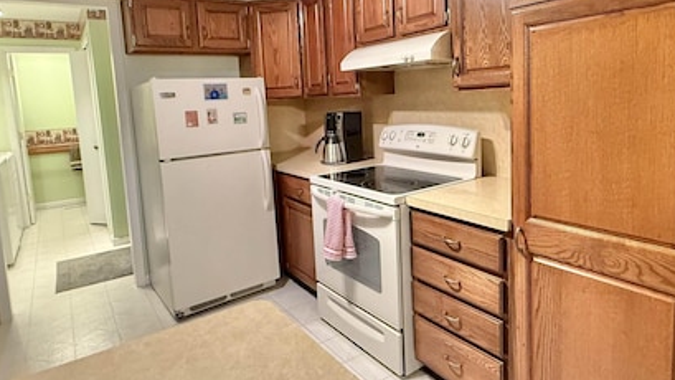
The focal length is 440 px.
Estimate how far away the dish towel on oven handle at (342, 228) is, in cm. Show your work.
Opposite edges: (332, 195), (341, 261)
Real size ~ 34.3 cm
Apparent size = sqrt((341 - 332)**2 + (261 - 195)**2) = 67 px
Distance from the camera = focal length * real size / apparent size = 440 * 34.3 / 67 = 225.3 cm
